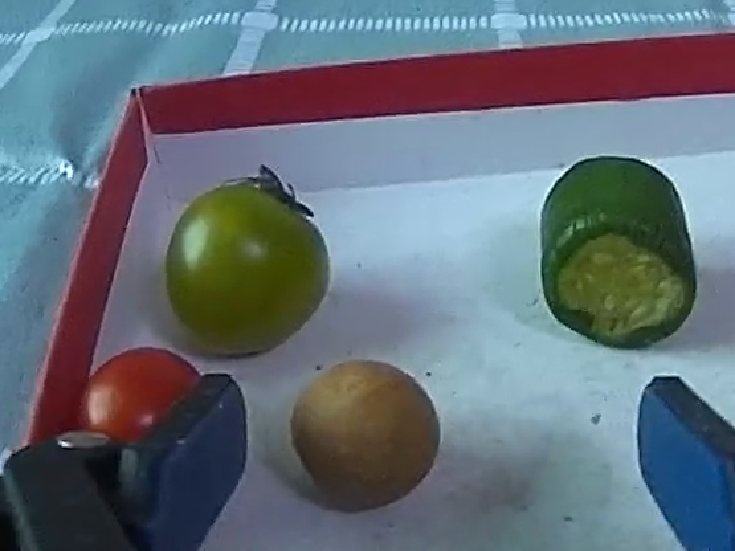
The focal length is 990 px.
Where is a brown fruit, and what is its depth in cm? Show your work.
Pixel: (366, 433)
Opposite edges: (336, 364), (395, 501)
Size in the image = sqrt((395 - 336)**2 + (501 - 364)**2) = 149 px
True size ~ 2.7 cm
Depth = focal length * true size / size in the image = 990 * 2.7 / 149 = 17.9 cm
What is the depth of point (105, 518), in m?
0.084
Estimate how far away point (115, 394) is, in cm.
16.0
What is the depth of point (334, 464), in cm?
16.3
